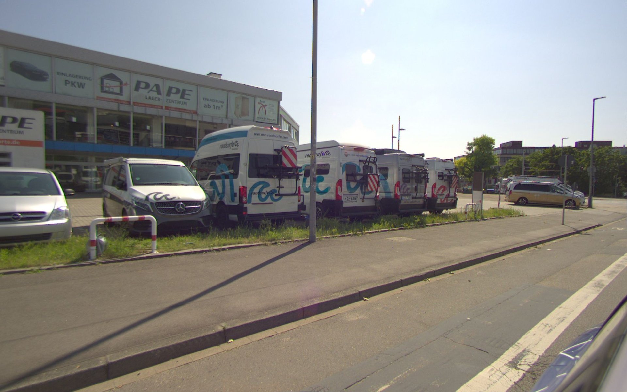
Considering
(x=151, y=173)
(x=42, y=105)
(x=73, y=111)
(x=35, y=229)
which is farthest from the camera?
(x=73, y=111)

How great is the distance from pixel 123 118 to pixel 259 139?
2858 centimetres

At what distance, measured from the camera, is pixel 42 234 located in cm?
573

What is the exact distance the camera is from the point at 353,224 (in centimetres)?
956

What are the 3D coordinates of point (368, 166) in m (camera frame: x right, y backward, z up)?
(1.92, -10.47, 0.79)

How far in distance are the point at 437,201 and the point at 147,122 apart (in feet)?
93.5

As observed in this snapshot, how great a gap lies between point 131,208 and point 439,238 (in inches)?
300

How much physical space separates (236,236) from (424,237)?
501 cm

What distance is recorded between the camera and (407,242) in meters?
8.18

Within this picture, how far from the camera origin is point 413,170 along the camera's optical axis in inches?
461

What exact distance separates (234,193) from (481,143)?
82092 mm

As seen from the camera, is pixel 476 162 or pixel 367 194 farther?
pixel 476 162

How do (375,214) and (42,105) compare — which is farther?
(42,105)

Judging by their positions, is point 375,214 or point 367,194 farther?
point 375,214

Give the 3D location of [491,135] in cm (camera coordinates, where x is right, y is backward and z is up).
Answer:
(4302, -7630, 1281)

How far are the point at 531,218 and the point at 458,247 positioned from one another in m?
10.4

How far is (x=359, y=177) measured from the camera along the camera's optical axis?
1034 centimetres

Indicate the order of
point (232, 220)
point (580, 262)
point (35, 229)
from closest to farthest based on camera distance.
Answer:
point (35, 229)
point (580, 262)
point (232, 220)

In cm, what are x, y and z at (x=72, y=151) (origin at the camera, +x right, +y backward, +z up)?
(-1851, -2531, 307)

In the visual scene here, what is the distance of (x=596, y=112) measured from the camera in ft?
91.0

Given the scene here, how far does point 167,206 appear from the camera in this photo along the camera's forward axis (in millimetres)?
7105

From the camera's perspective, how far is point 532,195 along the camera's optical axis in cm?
2629

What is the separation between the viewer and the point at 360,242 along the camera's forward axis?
768cm
